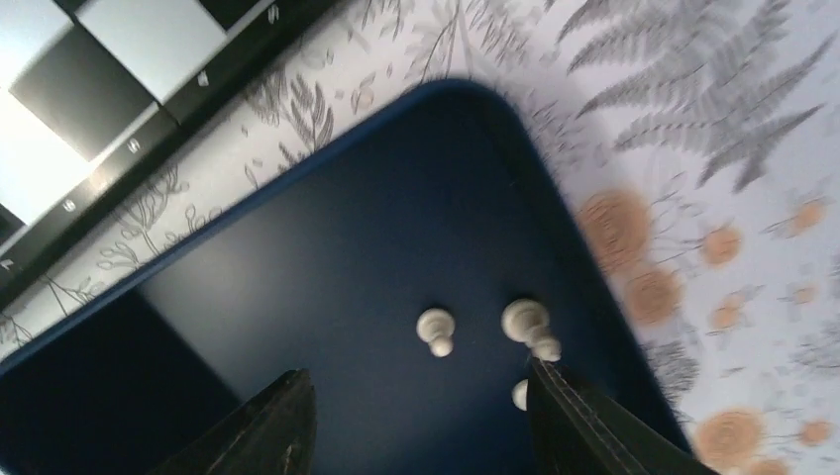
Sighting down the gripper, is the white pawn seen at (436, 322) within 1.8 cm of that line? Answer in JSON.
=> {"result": false}
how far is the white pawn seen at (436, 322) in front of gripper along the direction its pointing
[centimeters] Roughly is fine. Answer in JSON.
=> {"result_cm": 8}
